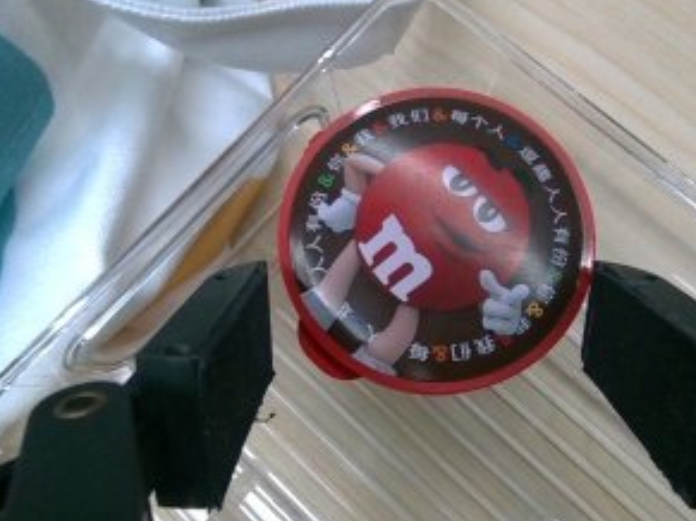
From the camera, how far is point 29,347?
127 millimetres

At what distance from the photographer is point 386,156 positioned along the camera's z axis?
0.287 ft

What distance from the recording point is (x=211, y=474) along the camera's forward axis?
7.0cm

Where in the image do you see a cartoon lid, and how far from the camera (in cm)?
(436, 237), 8.3 cm

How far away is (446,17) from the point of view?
205 millimetres

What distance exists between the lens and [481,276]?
0.08 meters

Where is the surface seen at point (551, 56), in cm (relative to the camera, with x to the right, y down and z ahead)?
(7.9, -8.0, 19.7)

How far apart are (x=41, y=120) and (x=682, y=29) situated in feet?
0.73

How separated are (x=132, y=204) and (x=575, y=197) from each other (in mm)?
109

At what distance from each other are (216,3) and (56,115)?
0.285ft

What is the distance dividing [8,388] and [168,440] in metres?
0.08

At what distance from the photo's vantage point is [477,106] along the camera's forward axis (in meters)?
0.09

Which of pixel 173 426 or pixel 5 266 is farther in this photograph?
pixel 5 266

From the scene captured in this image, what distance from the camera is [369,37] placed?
0.12 m

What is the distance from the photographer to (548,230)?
83 mm

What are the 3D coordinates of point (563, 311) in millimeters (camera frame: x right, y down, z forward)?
(35, 8, 81)

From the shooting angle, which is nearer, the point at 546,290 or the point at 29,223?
the point at 546,290

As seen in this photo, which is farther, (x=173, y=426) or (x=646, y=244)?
(x=646, y=244)
